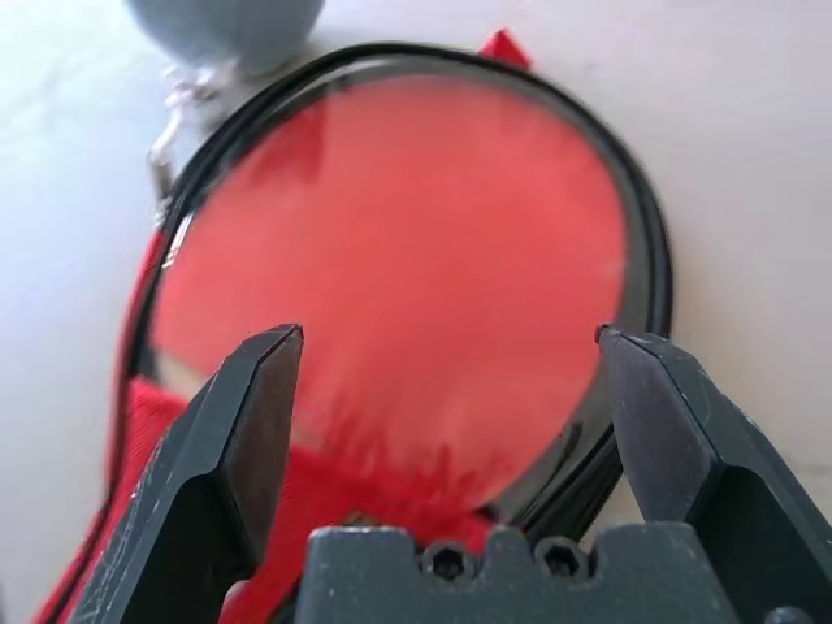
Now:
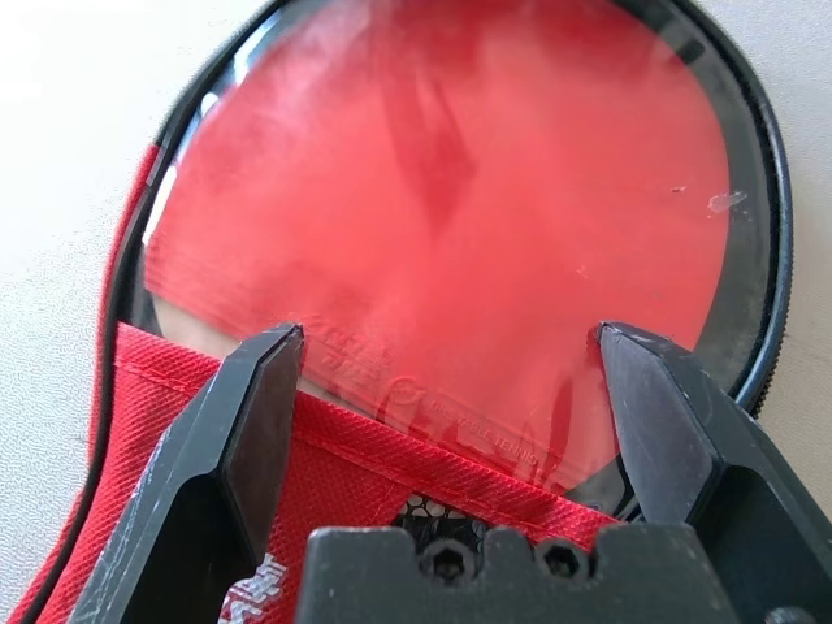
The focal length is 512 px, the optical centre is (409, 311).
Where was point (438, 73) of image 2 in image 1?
[398, 148]
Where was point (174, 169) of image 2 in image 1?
[181, 226]
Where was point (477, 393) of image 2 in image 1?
[415, 412]
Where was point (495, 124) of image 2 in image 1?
[443, 190]
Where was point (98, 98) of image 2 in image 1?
[123, 163]
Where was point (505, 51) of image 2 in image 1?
[454, 130]
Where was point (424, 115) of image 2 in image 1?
[385, 182]
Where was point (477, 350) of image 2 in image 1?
[417, 377]
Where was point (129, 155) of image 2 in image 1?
[146, 212]
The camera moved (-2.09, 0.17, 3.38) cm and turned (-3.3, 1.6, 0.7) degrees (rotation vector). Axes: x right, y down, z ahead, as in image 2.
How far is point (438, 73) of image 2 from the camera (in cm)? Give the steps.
Match in image 1: (398, 148)
Lens distortion: small
Without the rotation = (398, 148) rotated by (3.3, -1.6, -0.7) degrees = (381, 115)
Disparity in x = 381 − 438 = -57 px
Pixels from centre = 381 − 409 = -28 px
Depth = (focal length × move right − pixels from centre × move ahead) ÷ disparity = (512 × (-2.09) − (-28) × 3.38) ÷ (-57) = (-1070.08 − (-94.64)) ÷ (-57) = -975.44 ÷ (-57) = 17.1 cm
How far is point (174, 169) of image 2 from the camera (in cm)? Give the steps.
Match in image 1: (181, 226)
Lens distortion: small
Without the rotation = (181, 226) rotated by (3.3, -1.6, -0.7) degrees = (160, 197)
Disparity in y = 197 − 169 = 28 px
Pixels from centre = 197 − 311 = -114 px
Depth = (focal length × move down − pixels from centre × move ahead) ÷ disparity = (512 × 0.17 − (-114) × 3.38) ÷ 28 = (87.04 − (-385.32)) ÷ 28 = 472.36 ÷ 28 = 16.9 cm
